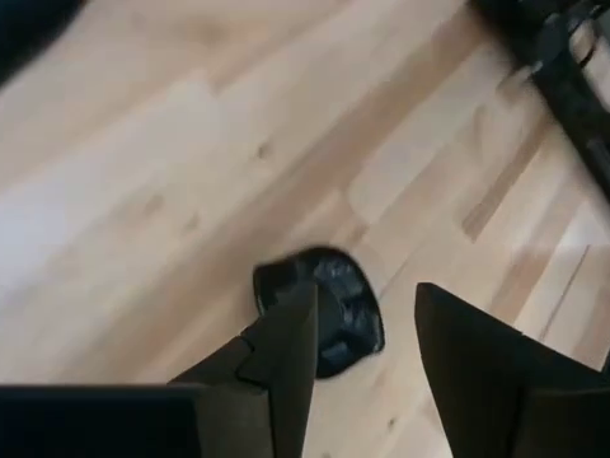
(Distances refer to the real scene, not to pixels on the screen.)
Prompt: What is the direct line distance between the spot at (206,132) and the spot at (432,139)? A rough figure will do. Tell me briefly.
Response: My estimate is 21 cm.

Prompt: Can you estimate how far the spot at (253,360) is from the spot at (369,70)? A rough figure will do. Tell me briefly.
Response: 34 cm or so.

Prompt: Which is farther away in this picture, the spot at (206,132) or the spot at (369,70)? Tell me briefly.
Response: the spot at (369,70)

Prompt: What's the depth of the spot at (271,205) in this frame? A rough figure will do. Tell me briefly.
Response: Approximately 30 cm.

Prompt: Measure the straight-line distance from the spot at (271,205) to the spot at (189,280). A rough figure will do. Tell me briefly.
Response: ~8 cm

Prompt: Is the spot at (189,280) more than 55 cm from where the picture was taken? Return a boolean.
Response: false

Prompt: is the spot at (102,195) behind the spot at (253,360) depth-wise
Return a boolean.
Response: true

